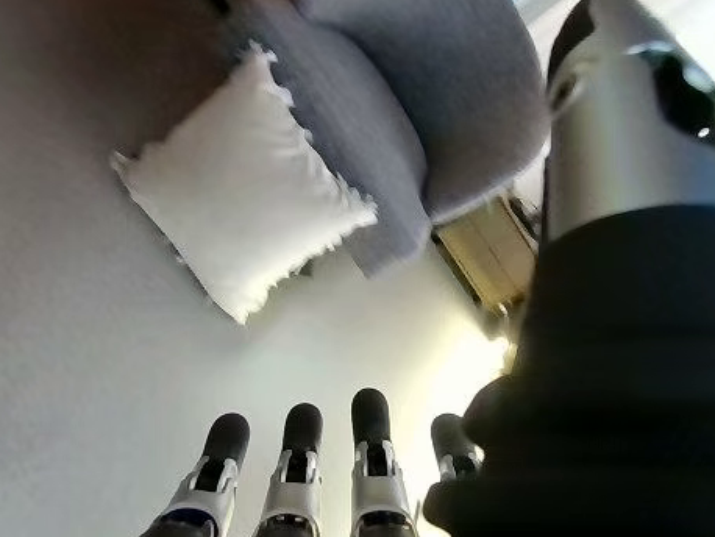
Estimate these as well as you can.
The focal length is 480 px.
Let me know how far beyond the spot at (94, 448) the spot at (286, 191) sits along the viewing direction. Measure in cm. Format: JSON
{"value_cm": 21.3}
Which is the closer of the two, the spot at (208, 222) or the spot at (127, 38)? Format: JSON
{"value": "spot at (208, 222)"}
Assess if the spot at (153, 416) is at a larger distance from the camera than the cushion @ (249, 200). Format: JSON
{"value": false}
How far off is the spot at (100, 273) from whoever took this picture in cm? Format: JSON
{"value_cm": 78.0}
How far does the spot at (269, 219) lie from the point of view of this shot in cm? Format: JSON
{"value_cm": 86.7}
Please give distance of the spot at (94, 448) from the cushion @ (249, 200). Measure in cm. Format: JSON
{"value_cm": 47.3}
